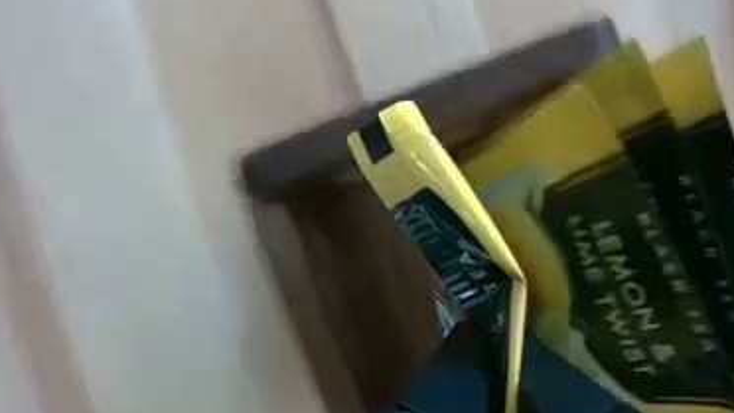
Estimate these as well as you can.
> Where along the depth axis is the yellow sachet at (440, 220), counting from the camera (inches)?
I'd say 3.7 inches.
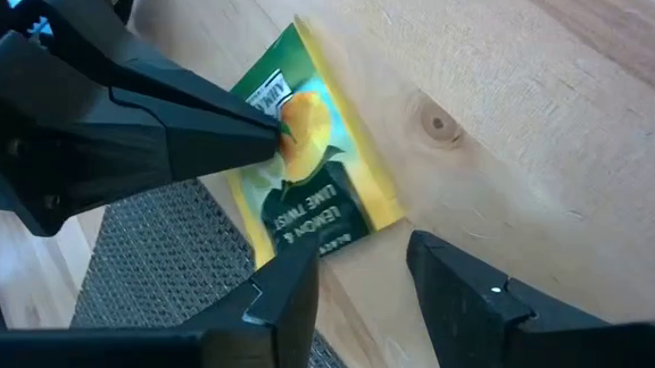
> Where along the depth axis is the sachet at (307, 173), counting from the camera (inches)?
I'd say 4.4 inches.
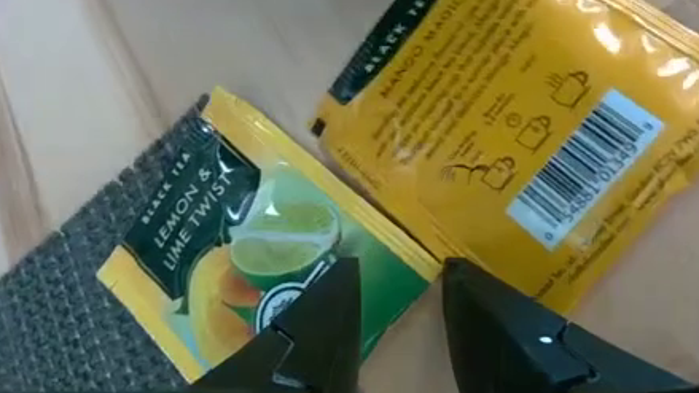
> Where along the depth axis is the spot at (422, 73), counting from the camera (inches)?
I'd say 4.7 inches.
